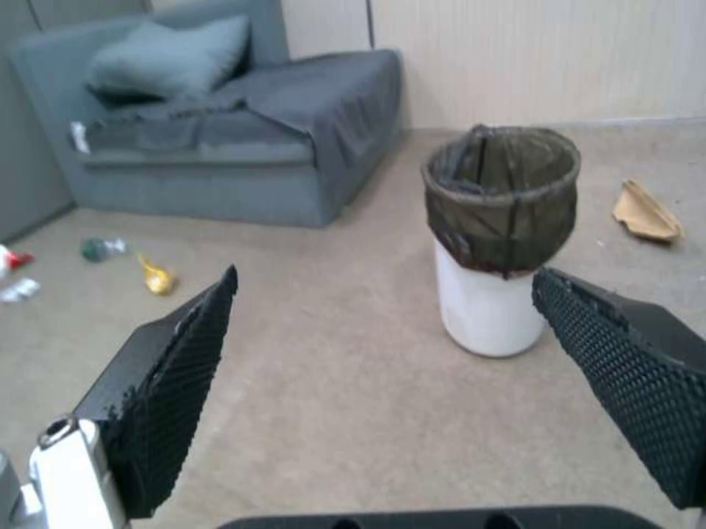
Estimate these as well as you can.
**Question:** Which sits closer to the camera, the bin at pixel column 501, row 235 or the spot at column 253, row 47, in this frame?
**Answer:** bin at pixel column 501, row 235

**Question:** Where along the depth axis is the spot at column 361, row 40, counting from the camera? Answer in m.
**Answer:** 1.633

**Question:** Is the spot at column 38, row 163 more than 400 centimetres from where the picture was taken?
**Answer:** No

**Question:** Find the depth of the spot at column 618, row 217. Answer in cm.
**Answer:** 91.1

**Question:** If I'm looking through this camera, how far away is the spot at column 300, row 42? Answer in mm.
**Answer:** 1739

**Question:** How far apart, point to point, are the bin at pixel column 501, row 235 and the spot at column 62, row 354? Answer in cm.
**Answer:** 104.9

